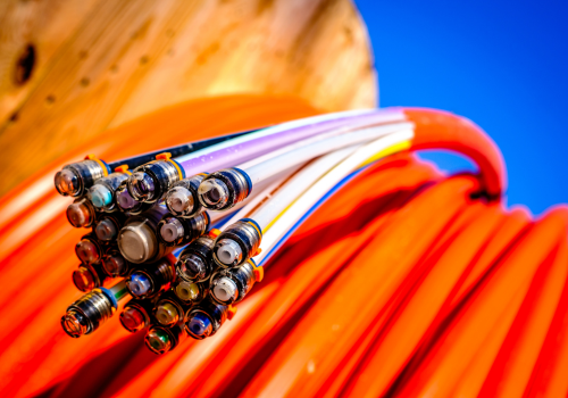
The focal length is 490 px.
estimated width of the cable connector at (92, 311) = 0.013 m
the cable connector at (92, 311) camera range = 0.191 m
